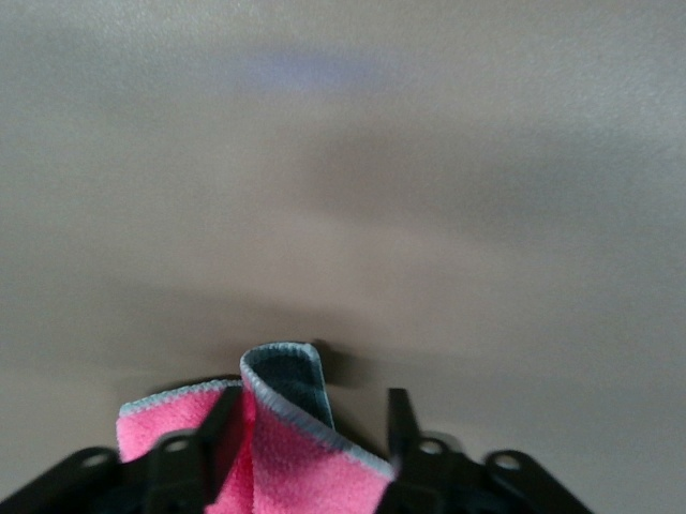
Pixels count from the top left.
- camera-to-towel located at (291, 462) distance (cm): 14.4
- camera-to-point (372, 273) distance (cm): 16.4
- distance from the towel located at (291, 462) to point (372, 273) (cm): 7.4
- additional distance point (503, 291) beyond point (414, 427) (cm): 3.9
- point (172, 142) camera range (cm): 14.7
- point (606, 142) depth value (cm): 14.3
